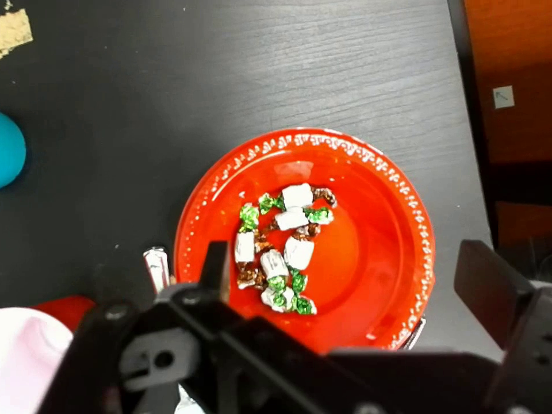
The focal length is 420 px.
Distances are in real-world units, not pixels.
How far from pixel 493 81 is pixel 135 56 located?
106.2 centimetres

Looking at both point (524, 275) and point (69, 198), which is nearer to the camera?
point (69, 198)

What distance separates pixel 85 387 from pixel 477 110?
118.8cm

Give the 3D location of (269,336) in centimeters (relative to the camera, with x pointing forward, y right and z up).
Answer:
(9.2, -0.1, -2.8)

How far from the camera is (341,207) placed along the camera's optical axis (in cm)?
33.0

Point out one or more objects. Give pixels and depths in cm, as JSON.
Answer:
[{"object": "red bowl", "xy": [371, 241], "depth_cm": 32.9}]

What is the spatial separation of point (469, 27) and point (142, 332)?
122.7 centimetres

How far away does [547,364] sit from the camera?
85 millimetres

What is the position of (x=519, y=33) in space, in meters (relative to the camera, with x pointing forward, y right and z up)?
(1.116, 0.629, 0.449)

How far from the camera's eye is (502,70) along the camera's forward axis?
111.6 centimetres

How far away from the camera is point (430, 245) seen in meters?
0.294

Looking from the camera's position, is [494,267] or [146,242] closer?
[494,267]

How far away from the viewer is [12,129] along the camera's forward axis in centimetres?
29.6

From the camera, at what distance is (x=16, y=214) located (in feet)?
1.040

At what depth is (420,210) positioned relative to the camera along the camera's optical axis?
0.958 feet

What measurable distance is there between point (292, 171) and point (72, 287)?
0.631 feet

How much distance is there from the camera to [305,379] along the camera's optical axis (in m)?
0.079

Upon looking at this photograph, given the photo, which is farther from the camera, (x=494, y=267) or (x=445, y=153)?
(x=445, y=153)
